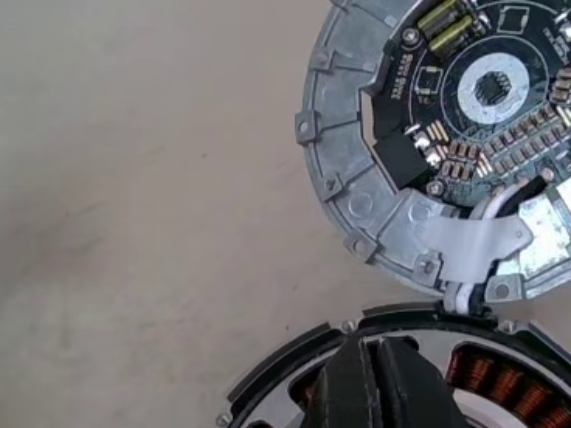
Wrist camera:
What's the depth of the surface at (325, 95) in this frame?
[A] 15cm [B] 10cm [C] 21cm
A
Estimate how far from the lens the surface at (411, 269) is.
[A] 13cm [B] 8cm
A
What distance separates the lid at (536, 86) from the camera?
[A] 25cm [B] 12cm
B
Estimate the distance that separates the surface at (415, 117) and the surface at (148, 272).
[A] 11cm [B] 19cm [C] 34cm
A
How far from the camera would you say the surface at (422, 197) is?
[A] 4cm [B] 8cm [C] 13cm
C
What depth does the camera see the surface at (415, 117) at?
[A] 10cm [B] 28cm [C] 14cm [D] 20cm
C
